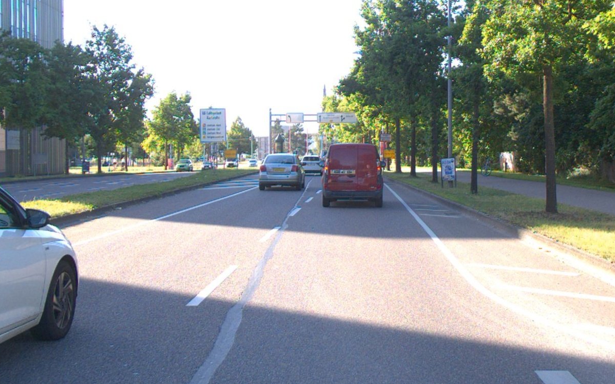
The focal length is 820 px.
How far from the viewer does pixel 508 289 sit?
9.30m

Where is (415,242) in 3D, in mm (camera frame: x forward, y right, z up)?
(14466, 1904, -856)

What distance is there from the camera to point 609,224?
16.4 meters

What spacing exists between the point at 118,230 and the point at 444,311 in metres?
9.81

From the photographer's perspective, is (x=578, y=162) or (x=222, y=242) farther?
(x=578, y=162)

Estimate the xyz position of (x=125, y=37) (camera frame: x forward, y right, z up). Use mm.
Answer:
(77705, -16863, 13689)

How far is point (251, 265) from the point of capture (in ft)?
37.2

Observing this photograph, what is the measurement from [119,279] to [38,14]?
7707 cm

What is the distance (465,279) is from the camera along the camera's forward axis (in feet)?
33.5

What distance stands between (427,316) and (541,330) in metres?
1.13

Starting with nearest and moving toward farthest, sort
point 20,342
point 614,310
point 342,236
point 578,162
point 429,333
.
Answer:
point 20,342, point 429,333, point 614,310, point 342,236, point 578,162

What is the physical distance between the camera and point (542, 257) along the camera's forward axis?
1233 cm

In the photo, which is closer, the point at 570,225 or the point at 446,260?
the point at 446,260

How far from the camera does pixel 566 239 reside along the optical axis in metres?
13.2

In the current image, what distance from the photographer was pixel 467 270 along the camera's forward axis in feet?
36.1

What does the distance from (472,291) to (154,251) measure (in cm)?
586

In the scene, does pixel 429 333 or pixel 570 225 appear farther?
pixel 570 225

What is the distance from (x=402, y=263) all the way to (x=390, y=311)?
139 inches

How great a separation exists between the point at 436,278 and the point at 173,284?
126 inches

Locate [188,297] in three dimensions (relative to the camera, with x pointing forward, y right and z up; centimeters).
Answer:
(908, -128, -107)

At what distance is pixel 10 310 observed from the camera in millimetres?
5892

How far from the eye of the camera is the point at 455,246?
45.1 feet

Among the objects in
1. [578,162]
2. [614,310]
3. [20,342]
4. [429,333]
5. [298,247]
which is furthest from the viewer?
[578,162]
